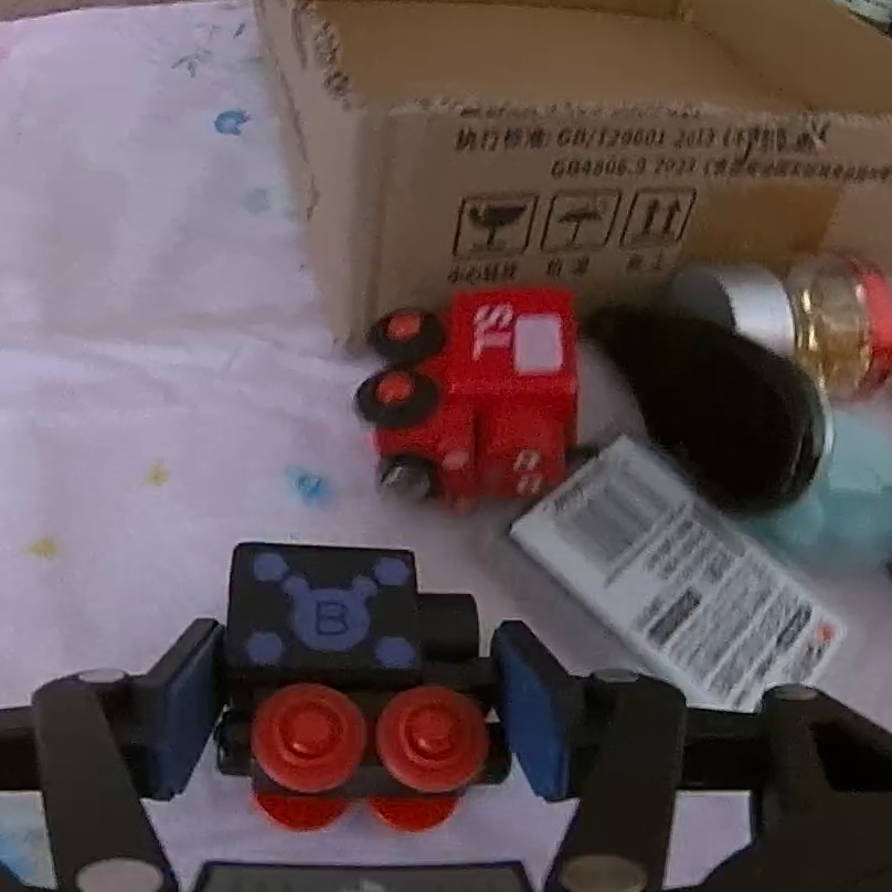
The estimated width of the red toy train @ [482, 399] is 4.9 centimeters.
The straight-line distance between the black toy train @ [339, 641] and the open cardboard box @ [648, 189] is 13.9 centimeters.
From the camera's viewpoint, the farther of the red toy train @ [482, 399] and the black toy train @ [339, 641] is the red toy train.
